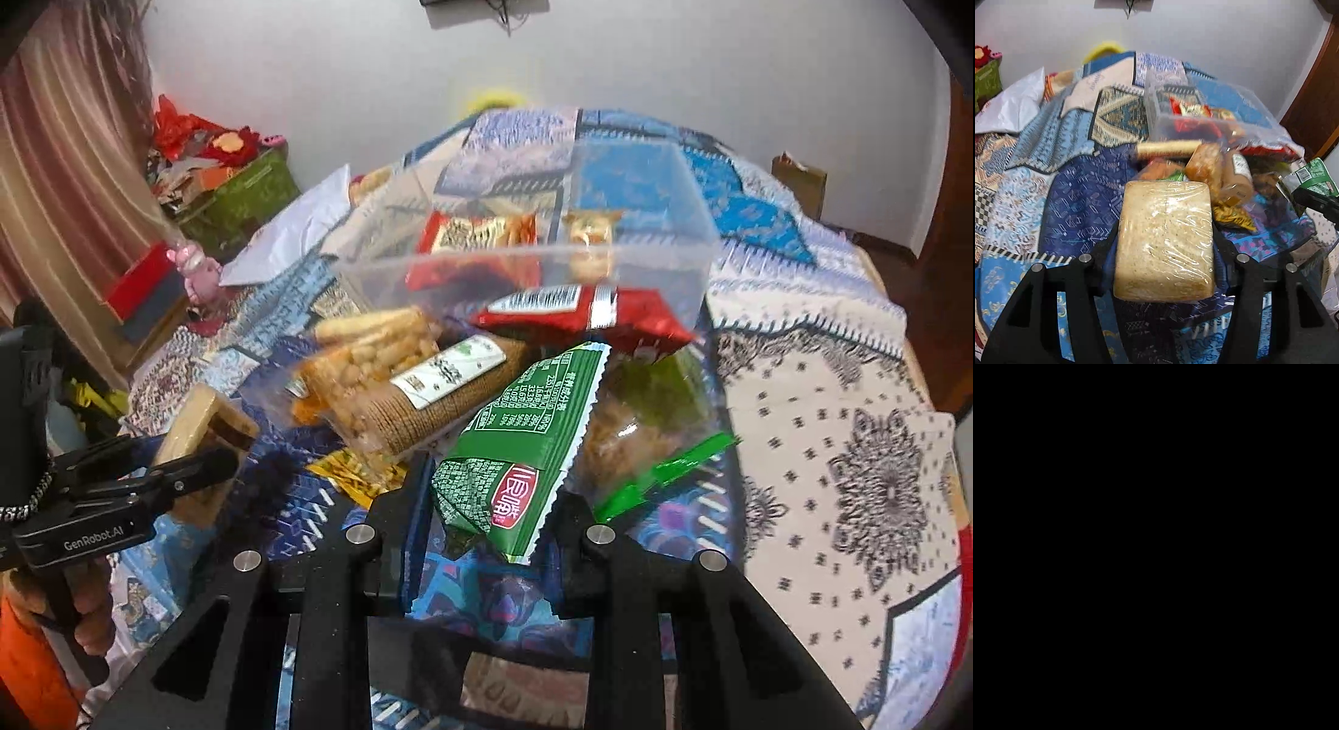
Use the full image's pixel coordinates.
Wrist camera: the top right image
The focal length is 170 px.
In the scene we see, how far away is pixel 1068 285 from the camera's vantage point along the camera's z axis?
0.057m

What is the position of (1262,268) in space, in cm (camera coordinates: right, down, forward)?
(5.1, 4.2, 6.4)

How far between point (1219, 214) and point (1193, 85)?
0.424 m

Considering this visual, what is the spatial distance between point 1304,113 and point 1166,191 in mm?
2276

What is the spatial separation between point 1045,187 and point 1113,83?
291 mm

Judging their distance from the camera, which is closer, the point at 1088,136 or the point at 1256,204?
the point at 1256,204

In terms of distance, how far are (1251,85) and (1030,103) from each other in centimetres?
187.7

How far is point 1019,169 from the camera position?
211 millimetres

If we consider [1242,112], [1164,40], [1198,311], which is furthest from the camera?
[1164,40]

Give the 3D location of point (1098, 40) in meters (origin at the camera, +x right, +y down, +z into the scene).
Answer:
(-0.443, -1.036, 0.890)

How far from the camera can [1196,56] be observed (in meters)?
1.131

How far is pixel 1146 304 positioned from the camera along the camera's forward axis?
12.6 centimetres

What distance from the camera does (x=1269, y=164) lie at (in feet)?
0.722

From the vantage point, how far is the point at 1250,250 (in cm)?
16.6

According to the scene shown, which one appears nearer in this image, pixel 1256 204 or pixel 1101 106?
pixel 1256 204

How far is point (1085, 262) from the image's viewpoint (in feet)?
0.238

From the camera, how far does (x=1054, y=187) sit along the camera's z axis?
205 millimetres
